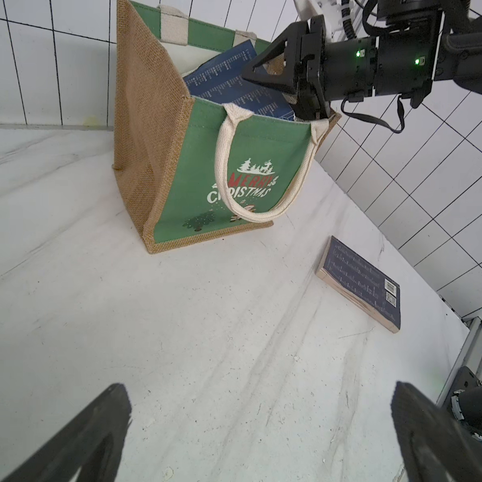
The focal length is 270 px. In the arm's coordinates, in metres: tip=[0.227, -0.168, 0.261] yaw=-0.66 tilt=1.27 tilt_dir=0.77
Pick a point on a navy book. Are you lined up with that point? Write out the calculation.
Navy book: at (223, 79)
Going straight down, the gripper lands at: (149, 476)
Gap right in the picture ≈ -0.031 m (measured parallel to the ground, though from here the point appears right of the landing spot)
Gap up in the picture ≈ 0.392 m
Picture right, in the arm's axes = (cos(yaw), sin(yaw)) = (cos(-0.66), sin(-0.66)) = (0.790, -0.613)
Picture up, in the arm's axes = (-sin(yaw), cos(yaw)) = (0.613, 0.790)
Move = gap right × picture right + gap up × picture up = -0.031 × (0.790, -0.613) + 0.392 × (0.613, 0.790) = (0.216, 0.329) m
Goal = tip + move = (0.227, -0.168) + (0.216, 0.329) = (0.443, 0.161) m
Distance to move = √(0.216² + 0.329²) = 0.394 m
Lined up (within 0.02 m)? 0.394 ≥ 0.02, so no
